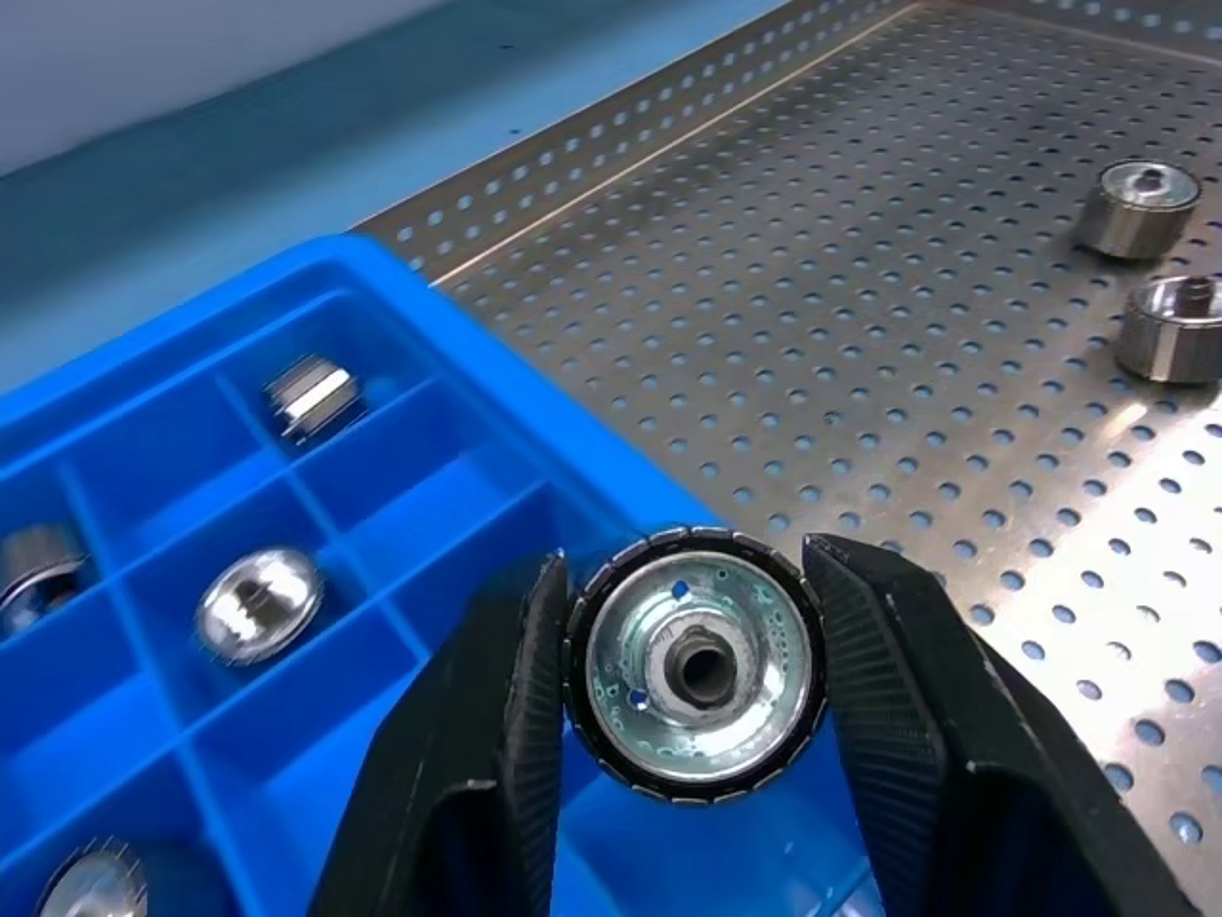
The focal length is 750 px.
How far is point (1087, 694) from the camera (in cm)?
19.4
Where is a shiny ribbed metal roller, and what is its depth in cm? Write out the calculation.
Position in the image: (1169, 342)
Edge pixels: (1168, 279), (1168, 381)
Span in the image = 381 - 279 = 102 px
True span ≈ 3.6 cm
Distance from the camera = focal length · true span / span in the image = 750 · 3.6 / 102 = 26.5 cm
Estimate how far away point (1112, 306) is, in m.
0.281
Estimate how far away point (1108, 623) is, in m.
0.204
